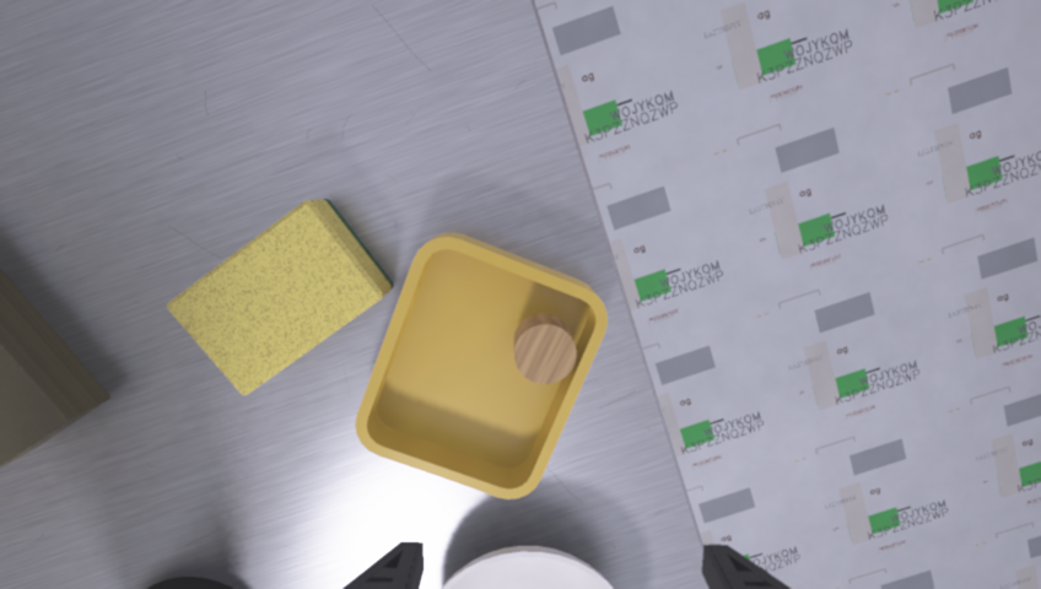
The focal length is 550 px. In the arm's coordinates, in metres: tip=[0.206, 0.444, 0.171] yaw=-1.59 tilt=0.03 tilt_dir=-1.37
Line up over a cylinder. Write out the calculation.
Cylinder: at (544, 349)
Spot straight below the gripper: (531, 353)
Offset right in the image: about 0.006 m
Offset up in the image: about 0.002 m
Image right, in the arm's axes = (cos(yaw), sin(yaw)) = (cos(-1.59), sin(-1.59)) = (-0.019, -1.000)
Image up, in the arm's axes = (-sin(yaw), cos(yaw)) = (1.000, -0.019)
Move = offset right * image right + offset up * image up = 0.006 * (-0.019, -1.000) + 0.002 * (1.000, -0.019) = (0.002, -0.006) m
Target = tip + move = (0.206, 0.444) + (0.002, -0.006) = (0.208, 0.438) m
Length of the move = sqrt(0.002^2 + (-0.006)^2) = 0.006 m
Lined up before moving (within 0.02 m)? 0.006 < 0.02, so yes
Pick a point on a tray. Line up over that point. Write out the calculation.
Tray: at (470, 371)
Spot straight below the gripper: (531, 353)
Offset right in the image: about -0.033 m
Offset up in the image: about -0.019 m
Image right, in the arm's axes = (cos(yaw), sin(yaw)) = (cos(-1.59), sin(-1.59)) = (-0.019, -1.000)
Image up, in the arm's axes = (-sin(yaw), cos(yaw)) = (1.000, -0.019)
Move = offset right * image right + offset up * image up = -0.033 * (-0.019, -1.000) + (-0.019) * (1.000, -0.019) = (-0.018, 0.033) m
Target = tip + move = (0.206, 0.444) + (-0.018, 0.033) = (0.188, 0.477) m
Length of the move = sqrt((-0.018)^2 + 0.033^2) = 0.038 m
Lined up before moving (within 0.02 m)? 0.038 >= 0.02, so no
